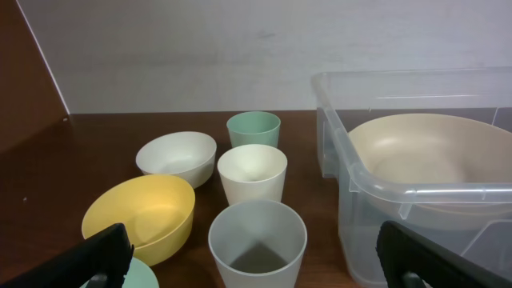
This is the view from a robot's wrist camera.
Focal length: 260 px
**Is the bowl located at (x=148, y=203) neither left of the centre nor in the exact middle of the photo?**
No.

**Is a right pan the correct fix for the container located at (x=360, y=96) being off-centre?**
Yes.

